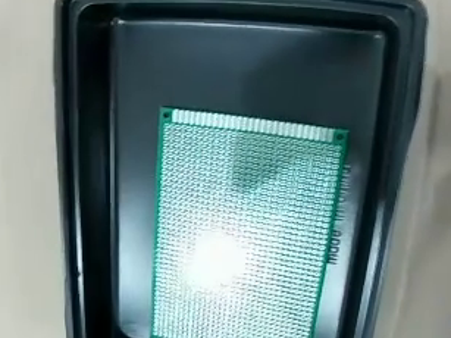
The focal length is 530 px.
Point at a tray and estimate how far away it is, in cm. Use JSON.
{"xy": [318, 53], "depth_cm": 19.5}
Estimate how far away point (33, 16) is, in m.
0.23
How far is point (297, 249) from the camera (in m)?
0.23
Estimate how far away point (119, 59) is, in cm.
21.9
